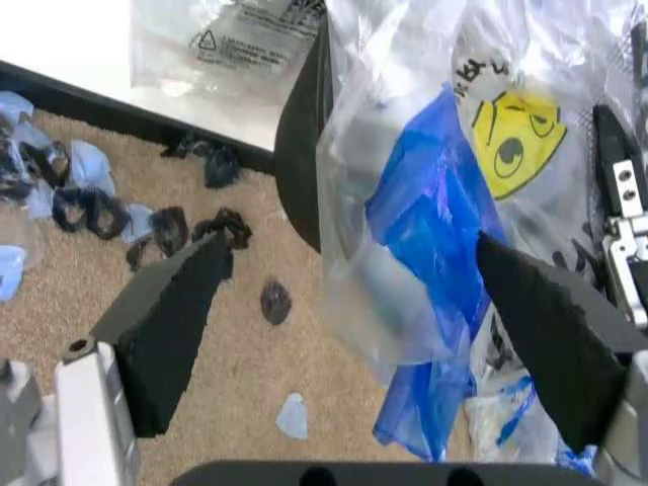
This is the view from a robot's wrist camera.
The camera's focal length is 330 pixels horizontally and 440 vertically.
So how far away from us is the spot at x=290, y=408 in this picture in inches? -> 21.3
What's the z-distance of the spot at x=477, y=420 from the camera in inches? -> 29.4
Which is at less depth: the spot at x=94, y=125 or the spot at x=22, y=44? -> spot at x=22, y=44
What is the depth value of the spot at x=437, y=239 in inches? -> 5.3
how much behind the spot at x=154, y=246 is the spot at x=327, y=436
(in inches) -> 3.0
